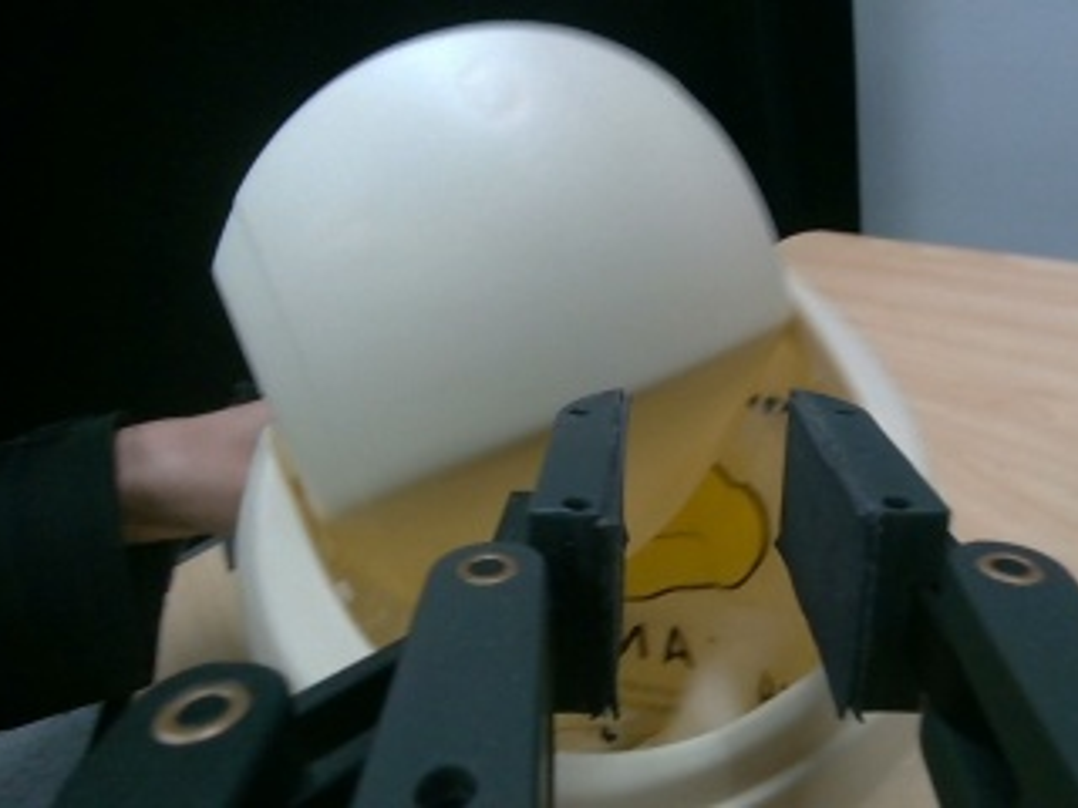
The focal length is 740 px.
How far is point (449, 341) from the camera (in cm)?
12.4
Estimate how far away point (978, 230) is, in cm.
157.7
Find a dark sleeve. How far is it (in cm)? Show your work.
Location: (48, 594)
Opposite edges: (53, 429), (53, 712)
Apparent size = 712 − 429 = 283 px
Actual size ≈ 9.8 cm
Depth = focal length × actual size ÷ apparent size = 740 × 9.8 ÷ 283 = 25.6 cm
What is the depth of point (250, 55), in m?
1.076
